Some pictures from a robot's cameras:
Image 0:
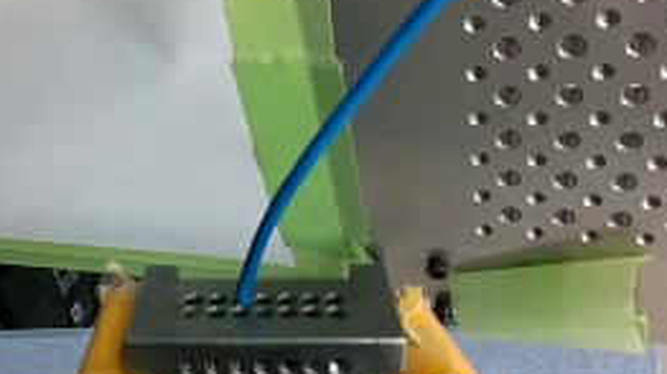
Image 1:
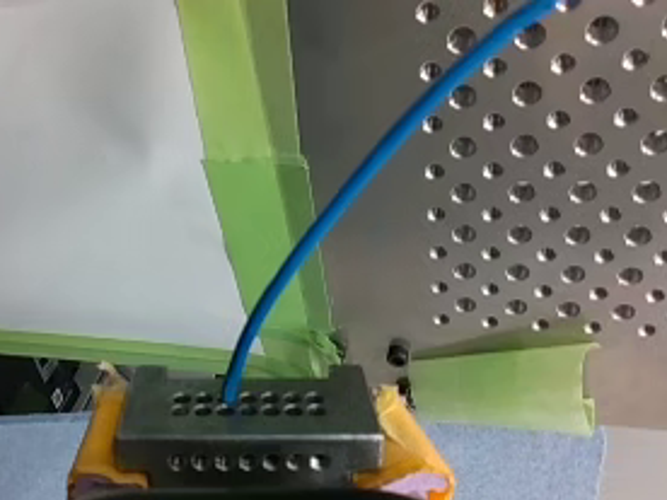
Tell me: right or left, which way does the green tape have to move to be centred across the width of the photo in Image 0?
left
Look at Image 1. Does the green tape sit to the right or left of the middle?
right
